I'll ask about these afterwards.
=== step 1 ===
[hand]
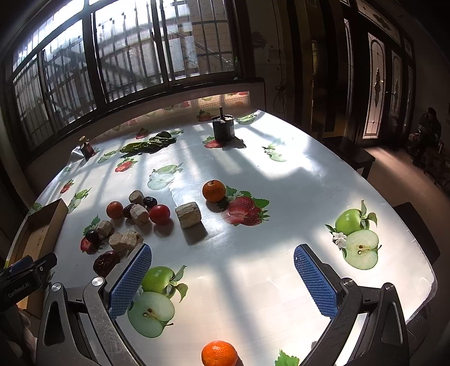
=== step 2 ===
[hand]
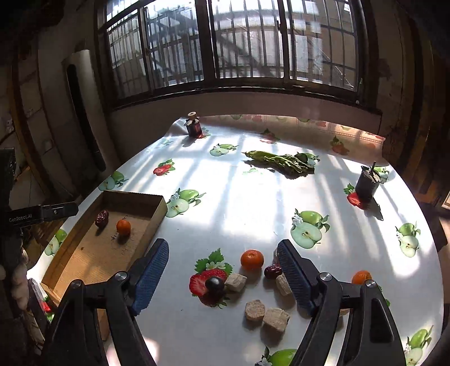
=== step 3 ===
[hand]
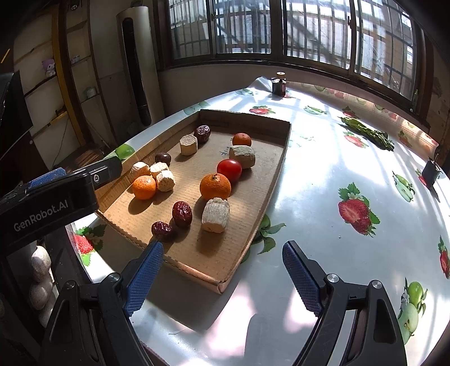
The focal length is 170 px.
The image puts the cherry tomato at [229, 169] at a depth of 20.2 centimeters.
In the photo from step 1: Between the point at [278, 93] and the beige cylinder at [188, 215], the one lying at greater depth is the point at [278, 93].
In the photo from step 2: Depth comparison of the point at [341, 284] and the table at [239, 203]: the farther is the table at [239, 203].
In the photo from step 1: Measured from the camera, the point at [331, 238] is 17.9 centimeters away.
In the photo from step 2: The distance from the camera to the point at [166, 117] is 135.4 centimeters.
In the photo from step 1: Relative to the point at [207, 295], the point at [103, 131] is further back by 91.9 centimeters.
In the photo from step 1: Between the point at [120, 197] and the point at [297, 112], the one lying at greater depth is the point at [297, 112].
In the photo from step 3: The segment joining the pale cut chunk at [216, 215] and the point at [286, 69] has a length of 128.6 centimeters.
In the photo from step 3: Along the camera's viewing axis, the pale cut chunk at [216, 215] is 15.8 centimeters out.
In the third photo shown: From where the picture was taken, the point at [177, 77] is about 145.2 centimeters away.
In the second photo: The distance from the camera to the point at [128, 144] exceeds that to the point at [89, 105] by 50.2 centimeters.
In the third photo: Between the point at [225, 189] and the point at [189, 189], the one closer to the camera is the point at [225, 189].
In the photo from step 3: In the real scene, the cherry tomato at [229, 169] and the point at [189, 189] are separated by 5.6 centimeters, point to point.
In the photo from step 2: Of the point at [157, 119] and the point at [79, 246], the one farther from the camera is the point at [157, 119].
